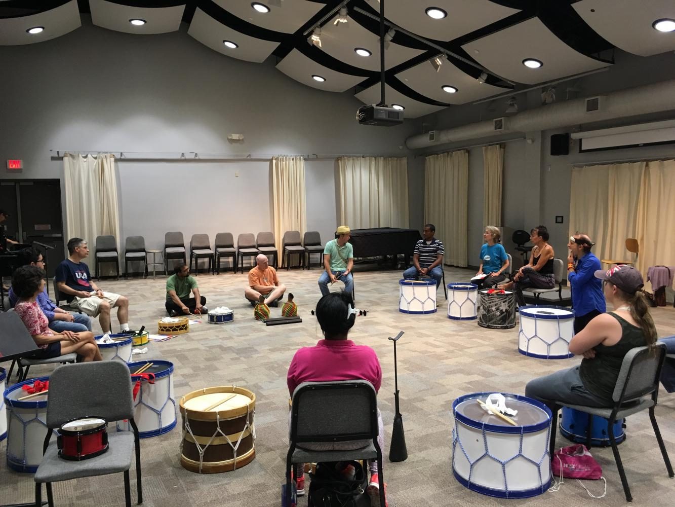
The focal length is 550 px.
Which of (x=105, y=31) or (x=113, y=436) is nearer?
(x=113, y=436)

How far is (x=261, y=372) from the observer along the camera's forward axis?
484 centimetres

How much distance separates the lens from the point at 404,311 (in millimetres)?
7273

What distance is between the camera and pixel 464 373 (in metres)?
4.72

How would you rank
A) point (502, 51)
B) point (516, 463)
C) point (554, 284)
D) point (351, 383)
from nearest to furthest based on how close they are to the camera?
point (351, 383)
point (516, 463)
point (554, 284)
point (502, 51)

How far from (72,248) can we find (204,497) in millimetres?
3868

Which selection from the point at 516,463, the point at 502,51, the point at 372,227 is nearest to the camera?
the point at 516,463

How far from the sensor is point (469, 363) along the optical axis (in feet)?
16.4

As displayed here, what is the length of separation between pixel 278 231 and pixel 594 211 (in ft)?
21.1

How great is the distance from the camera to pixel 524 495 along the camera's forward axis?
2.73 m

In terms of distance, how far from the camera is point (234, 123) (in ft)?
39.0

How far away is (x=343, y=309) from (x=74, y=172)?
992 centimetres

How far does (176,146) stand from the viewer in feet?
37.7

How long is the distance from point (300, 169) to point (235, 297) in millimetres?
4531

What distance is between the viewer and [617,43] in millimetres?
7098

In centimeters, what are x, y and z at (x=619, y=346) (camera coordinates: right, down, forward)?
(141, 46, 277)

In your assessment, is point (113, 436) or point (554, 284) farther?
point (554, 284)

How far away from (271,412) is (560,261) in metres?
4.42

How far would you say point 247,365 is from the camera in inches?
199

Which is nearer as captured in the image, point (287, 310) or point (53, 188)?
point (287, 310)

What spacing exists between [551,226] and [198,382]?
295 inches

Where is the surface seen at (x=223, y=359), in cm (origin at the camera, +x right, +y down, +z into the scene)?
(-109, 101, 527)

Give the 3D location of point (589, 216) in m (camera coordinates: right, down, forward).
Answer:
(4.08, -0.59, 8.97)
